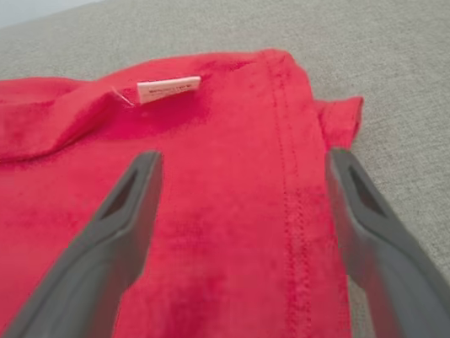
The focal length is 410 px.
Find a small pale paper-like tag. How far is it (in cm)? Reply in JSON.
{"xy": [153, 91], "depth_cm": 18.4}
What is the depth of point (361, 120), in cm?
19.4
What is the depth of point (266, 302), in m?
0.128
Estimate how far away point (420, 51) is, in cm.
22.9
